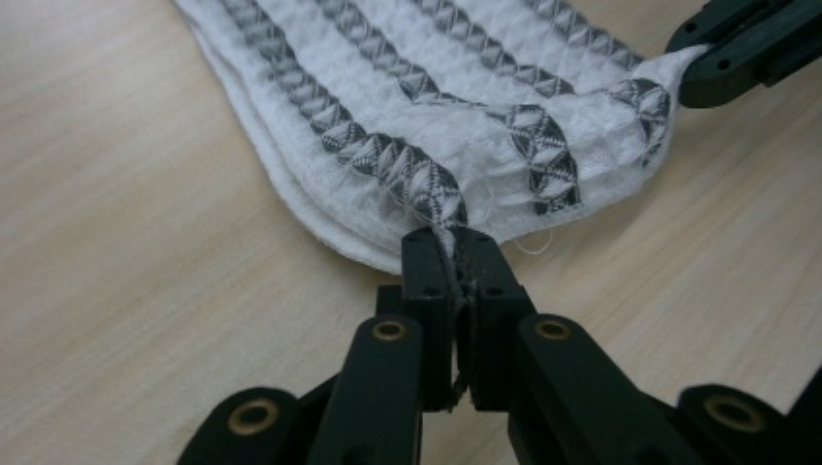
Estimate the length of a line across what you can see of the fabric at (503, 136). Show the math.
True size ≈ 13.3 cm
Opposite edges: (251, 136), (669, 136)
Apparent size = 669 - 251 = 418 px
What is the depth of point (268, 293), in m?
0.129
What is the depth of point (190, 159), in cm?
14.9
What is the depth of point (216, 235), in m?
0.137
